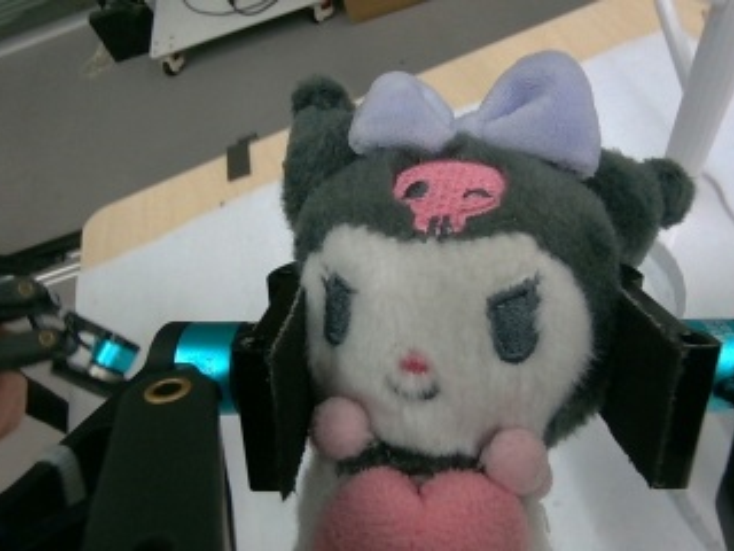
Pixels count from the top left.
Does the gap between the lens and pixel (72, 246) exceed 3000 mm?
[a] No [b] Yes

[a] No

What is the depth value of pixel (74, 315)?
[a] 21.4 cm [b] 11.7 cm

[a] 21.4 cm

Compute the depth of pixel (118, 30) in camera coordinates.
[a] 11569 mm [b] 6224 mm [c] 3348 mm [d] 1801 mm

[d] 1801 mm

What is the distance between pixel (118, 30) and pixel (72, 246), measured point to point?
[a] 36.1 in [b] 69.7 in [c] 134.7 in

[a] 36.1 in

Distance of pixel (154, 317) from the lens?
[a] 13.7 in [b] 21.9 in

[a] 13.7 in

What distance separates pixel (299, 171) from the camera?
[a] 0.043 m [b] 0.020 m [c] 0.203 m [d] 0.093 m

[d] 0.093 m

